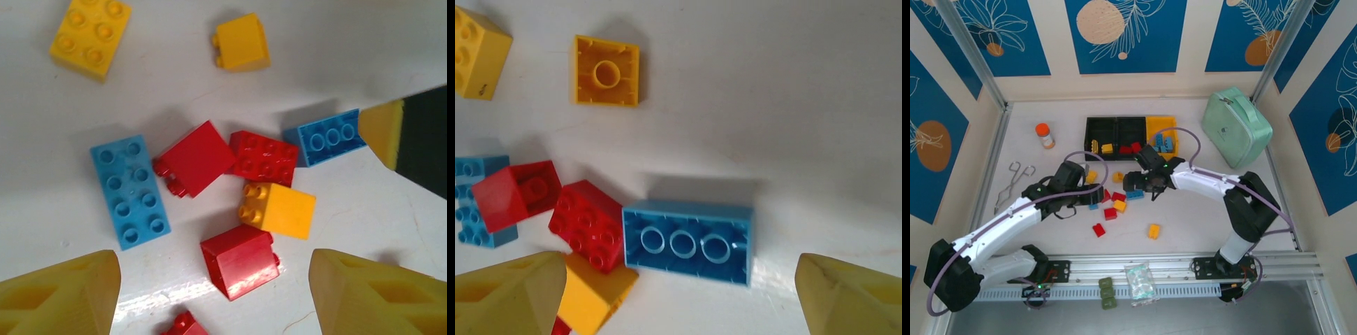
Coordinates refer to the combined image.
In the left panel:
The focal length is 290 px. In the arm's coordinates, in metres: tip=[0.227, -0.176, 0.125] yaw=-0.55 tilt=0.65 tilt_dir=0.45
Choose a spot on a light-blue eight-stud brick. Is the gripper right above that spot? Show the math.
Light-blue eight-stud brick: at (131, 192)
Spot straight below the gripper: (157, 227)
Offset right in the picture: about -0.015 m
Offset up in the picture: about 0.020 m
Picture right, in the arm's axes = (cos(yaw), sin(yaw)) = (cos(-0.55), sin(-0.55)) = (0.853, -0.523)
Picture up, in the arm's axes = (-sin(yaw), cos(yaw)) = (0.523, 0.853)
Move = offset right * picture right + offset up * picture up = -0.015 * (0.853, -0.523) + 0.020 * (0.523, 0.853) = (-0.002, 0.025) m
Target = tip + move = (0.227, -0.176) + (-0.002, 0.025) = (0.225, -0.151) m
Distance to move = sqrt((-0.002)^2 + 0.025^2) = 0.025 m
Lined up (within 0.02 m)? 0.025 >= 0.02, so no
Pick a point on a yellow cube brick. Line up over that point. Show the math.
Yellow cube brick: at (278, 209)
Spot straight below the gripper: (157, 227)
Offset right in the picture: about 0.079 m
Offset up in the picture: about 0.007 m
Picture right, in the arm's axes = (cos(yaw), sin(yaw)) = (cos(-0.55), sin(-0.55)) = (0.853, -0.523)
Picture up, in the arm's axes = (-sin(yaw), cos(yaw)) = (0.523, 0.853)
Move = offset right * picture right + offset up * picture up = 0.079 * (0.853, -0.523) + 0.007 * (0.523, 0.853) = (0.071, -0.035) m
Target = tip + move = (0.227, -0.176) + (0.071, -0.035) = (0.298, -0.211) m
Distance to move = sqrt(0.071^2 + (-0.035)^2) = 0.079 m
Already lined up (within 0.02 m)? 0.079 >= 0.02, so no
